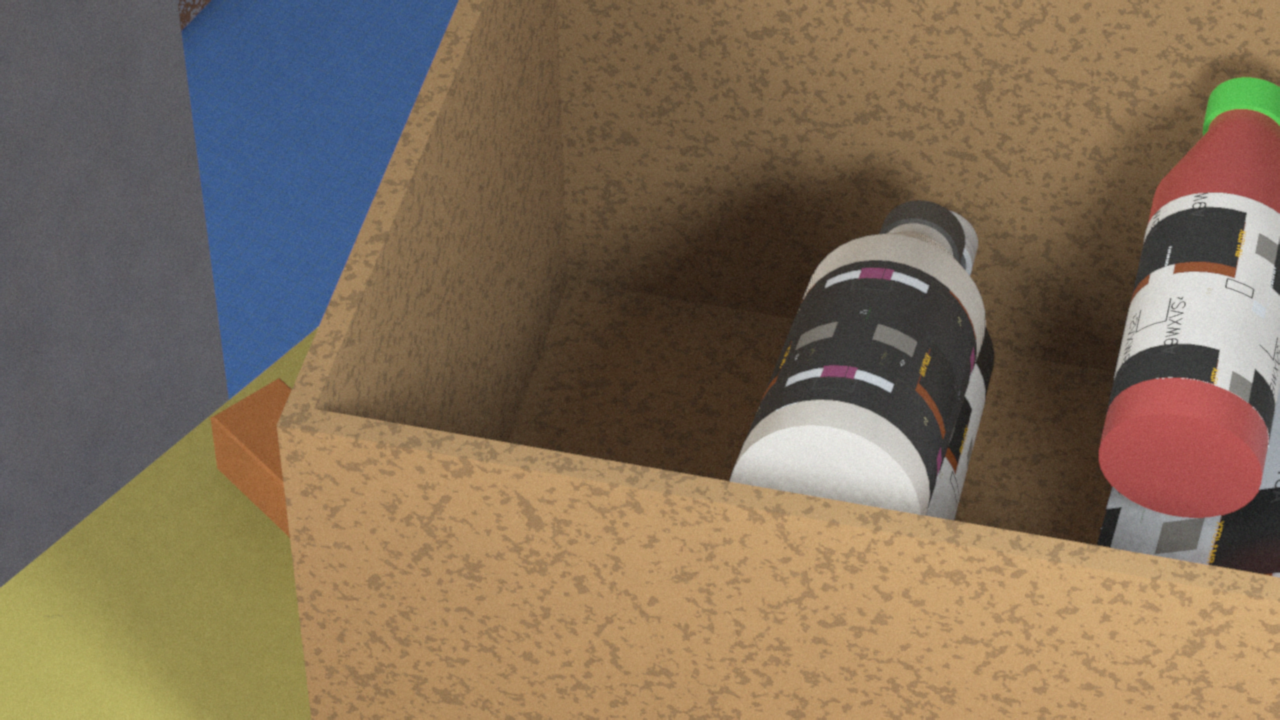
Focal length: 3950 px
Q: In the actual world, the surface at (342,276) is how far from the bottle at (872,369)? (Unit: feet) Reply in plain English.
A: Somewhere around 0.6 feet.
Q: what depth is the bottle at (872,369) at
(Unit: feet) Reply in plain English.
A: Depth: 4.1 feet.
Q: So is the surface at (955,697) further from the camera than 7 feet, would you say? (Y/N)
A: N
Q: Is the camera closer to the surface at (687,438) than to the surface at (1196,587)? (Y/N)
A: N
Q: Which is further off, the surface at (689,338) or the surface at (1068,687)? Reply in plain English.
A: The surface at (689,338) is the farther one.
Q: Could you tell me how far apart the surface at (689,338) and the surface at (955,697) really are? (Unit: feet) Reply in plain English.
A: roughly 1.1 feet
